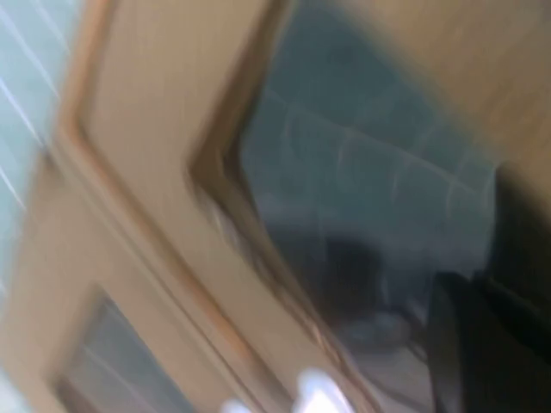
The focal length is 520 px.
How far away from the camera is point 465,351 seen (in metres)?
0.080

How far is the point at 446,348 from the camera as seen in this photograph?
3.24 inches

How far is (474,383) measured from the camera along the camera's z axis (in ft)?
0.230

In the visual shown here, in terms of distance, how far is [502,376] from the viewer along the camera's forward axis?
0.072m

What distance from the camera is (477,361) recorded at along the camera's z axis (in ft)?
0.252

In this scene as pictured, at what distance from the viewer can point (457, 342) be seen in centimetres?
8.3

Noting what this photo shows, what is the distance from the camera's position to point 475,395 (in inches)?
2.62

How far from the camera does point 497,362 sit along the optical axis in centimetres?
7.7
